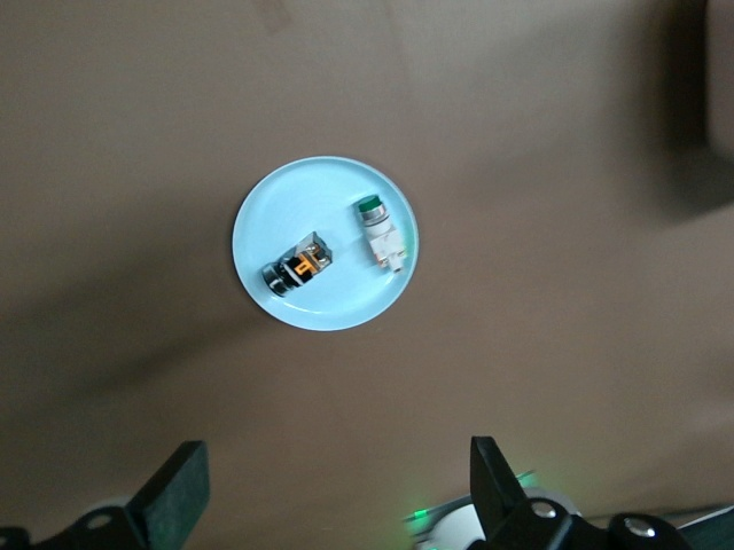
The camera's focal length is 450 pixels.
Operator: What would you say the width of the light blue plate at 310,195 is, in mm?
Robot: 186mm
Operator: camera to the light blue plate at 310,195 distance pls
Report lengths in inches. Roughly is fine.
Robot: 17in
